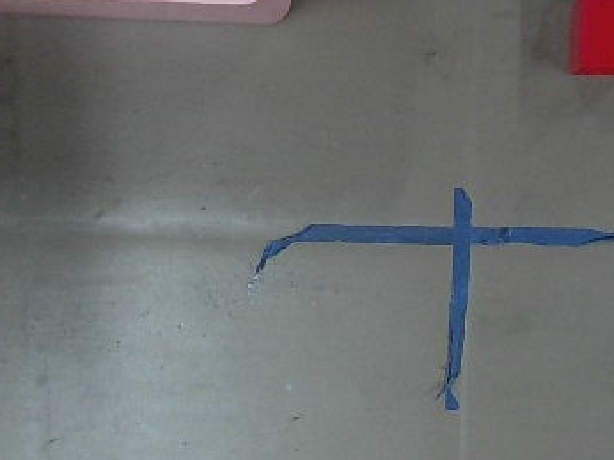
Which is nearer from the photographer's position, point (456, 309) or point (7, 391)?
point (456, 309)

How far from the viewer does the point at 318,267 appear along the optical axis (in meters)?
0.475

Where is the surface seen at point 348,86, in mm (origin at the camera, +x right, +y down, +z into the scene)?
(23, -79, 465)

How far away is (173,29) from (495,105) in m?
0.184

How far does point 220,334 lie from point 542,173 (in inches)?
8.11

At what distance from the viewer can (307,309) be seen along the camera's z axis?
18.80 inches

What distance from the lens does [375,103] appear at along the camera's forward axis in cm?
46.4

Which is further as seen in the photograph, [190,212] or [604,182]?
[190,212]

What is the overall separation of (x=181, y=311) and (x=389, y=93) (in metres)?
0.173

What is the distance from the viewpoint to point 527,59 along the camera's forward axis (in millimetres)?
452

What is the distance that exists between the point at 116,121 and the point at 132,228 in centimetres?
6.0

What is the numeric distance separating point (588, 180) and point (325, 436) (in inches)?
8.31

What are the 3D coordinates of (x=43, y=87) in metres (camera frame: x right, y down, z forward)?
(-0.148, -0.079, 0.488)

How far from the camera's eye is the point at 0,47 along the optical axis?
0.489m

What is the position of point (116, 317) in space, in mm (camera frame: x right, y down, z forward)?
(-111, 51, 493)

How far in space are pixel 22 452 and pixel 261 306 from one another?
17.3cm

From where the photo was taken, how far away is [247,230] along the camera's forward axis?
0.479 metres

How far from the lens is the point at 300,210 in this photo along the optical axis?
474 mm

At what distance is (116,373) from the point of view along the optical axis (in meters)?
0.496

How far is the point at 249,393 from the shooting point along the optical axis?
0.486 meters

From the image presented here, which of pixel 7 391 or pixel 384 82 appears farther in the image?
pixel 7 391
